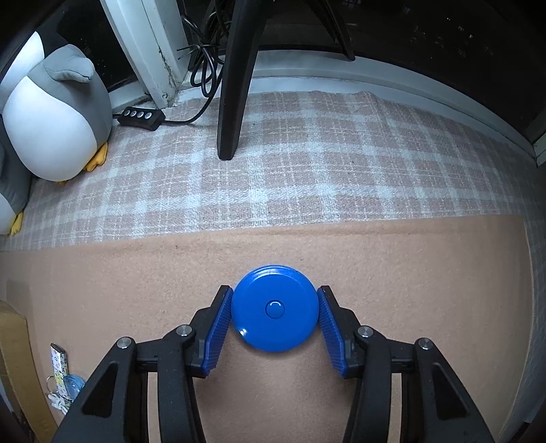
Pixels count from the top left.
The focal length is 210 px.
farther from camera (the round blue tape measure at column 275, row 308 vs the point at column 274, row 55) ... point at column 274, row 55
the black chair leg at column 232, row 102 distance from lens (mm) ... 112
depth at the point at column 144, row 118 (mm) ... 159
the point at column 263, row 72 observed depth (mm) ... 175
distance camera to the point at column 185, row 338 (mm) ... 67
